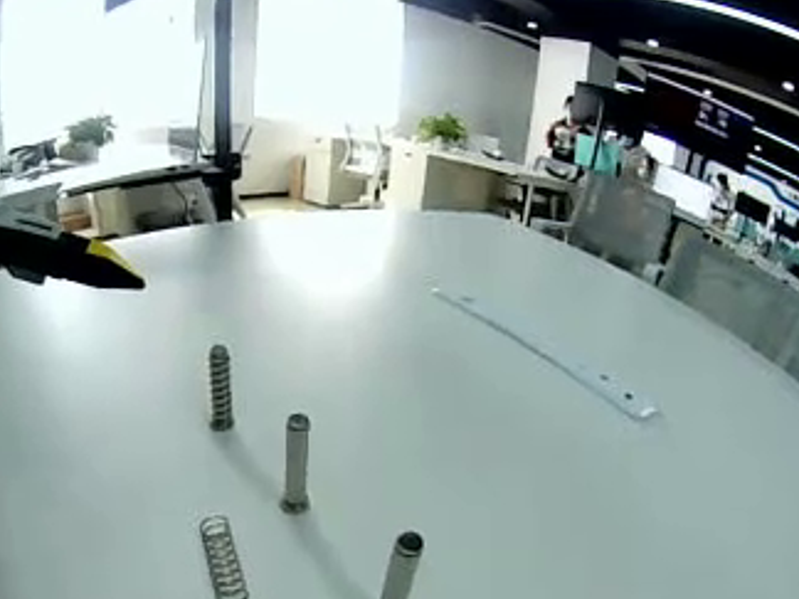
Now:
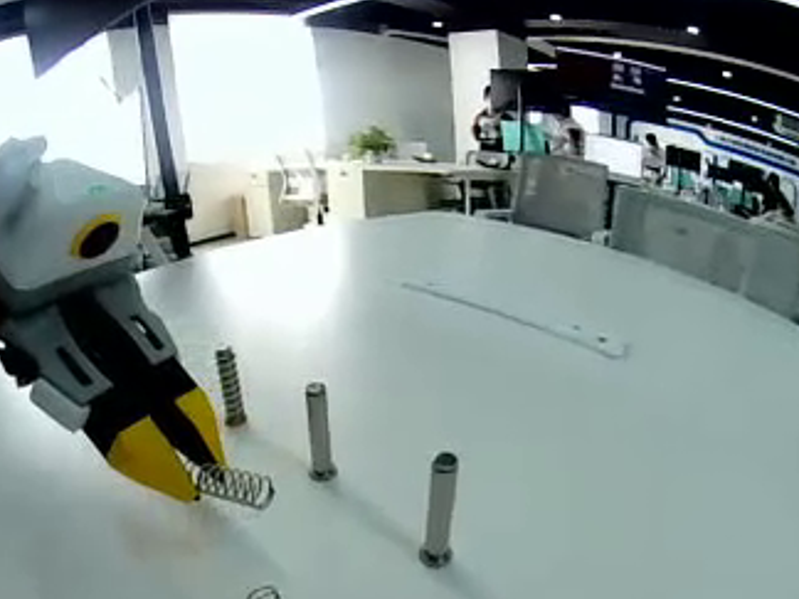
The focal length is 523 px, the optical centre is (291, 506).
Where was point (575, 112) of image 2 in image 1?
[653, 140]
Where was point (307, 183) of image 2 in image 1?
[370, 157]
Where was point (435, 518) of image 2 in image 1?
[390, 593]
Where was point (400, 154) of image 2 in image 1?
[470, 145]
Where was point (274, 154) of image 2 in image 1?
[344, 122]
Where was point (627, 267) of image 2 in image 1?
[675, 317]
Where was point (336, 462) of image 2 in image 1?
[309, 496]
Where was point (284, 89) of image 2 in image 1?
[365, 61]
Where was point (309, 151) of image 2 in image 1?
[379, 126]
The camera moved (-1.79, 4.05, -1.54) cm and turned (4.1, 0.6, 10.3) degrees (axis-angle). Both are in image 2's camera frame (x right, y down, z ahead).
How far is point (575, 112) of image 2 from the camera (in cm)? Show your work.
Match in image 1: (653, 140)
Lens distortion: too large to triangulate
Depth by eye ≈ 235.1 cm
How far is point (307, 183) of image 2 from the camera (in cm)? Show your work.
Match in image 1: (370, 157)
Lens distortion: too large to triangulate
Depth by eye ≈ 402.6 cm
